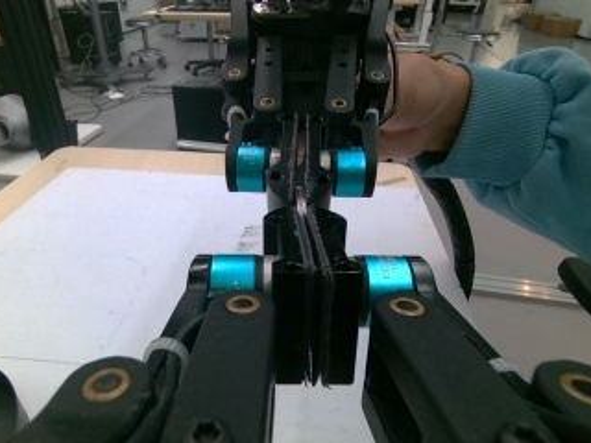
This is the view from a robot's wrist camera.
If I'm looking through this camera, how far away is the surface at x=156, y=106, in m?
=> Estimated at 2.925 m.
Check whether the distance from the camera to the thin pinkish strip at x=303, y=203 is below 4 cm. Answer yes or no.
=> No.
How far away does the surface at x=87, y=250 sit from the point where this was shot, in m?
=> Depth: 0.405 m.
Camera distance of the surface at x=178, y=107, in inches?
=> Roughly 86.0 in from the viewpoint.
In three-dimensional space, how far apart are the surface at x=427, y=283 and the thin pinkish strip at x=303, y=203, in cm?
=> 3.3 cm
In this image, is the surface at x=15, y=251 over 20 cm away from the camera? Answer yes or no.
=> Yes.
